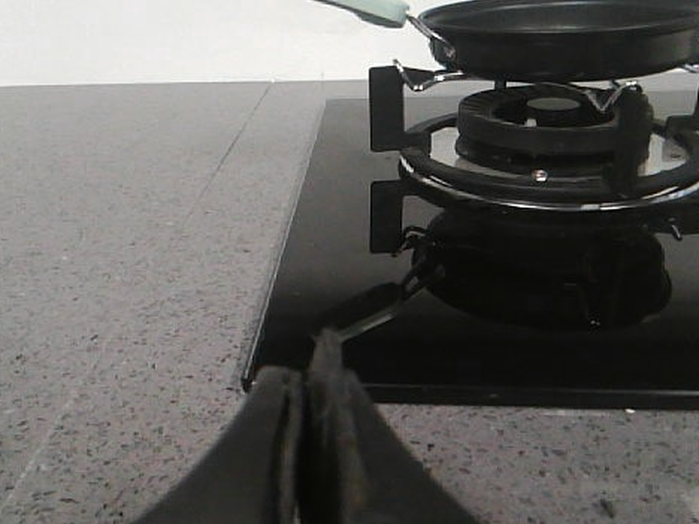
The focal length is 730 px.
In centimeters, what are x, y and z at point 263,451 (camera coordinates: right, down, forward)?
(-1.1, 2.3, 9.0)

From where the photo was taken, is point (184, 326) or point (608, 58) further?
point (608, 58)

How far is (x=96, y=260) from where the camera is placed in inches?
13.88

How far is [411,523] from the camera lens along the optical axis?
7.4 cm

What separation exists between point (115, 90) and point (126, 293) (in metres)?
0.434

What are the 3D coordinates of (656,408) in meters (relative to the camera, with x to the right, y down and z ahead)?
(0.098, 0.047, 0.242)

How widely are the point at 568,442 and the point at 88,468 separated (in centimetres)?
14.5

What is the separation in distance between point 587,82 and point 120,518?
29.2 centimetres

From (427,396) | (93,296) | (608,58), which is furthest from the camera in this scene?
(608,58)

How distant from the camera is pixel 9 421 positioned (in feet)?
0.790

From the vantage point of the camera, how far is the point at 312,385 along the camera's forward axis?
12.0 cm

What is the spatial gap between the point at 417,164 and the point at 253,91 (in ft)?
0.981

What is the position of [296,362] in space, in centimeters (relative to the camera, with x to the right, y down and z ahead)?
(-1.9, 3.6, 26.3)

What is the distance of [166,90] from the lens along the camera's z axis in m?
0.690

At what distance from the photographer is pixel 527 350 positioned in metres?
0.268

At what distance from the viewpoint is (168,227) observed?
389 millimetres

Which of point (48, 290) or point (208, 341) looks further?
point (48, 290)

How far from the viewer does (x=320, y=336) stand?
277mm

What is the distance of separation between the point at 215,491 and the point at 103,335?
0.227 m

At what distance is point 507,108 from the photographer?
427 millimetres

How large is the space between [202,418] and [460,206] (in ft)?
0.669

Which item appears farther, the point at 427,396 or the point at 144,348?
the point at 144,348

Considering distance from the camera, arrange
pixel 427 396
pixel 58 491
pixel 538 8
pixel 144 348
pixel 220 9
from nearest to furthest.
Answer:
pixel 58 491
pixel 427 396
pixel 144 348
pixel 538 8
pixel 220 9
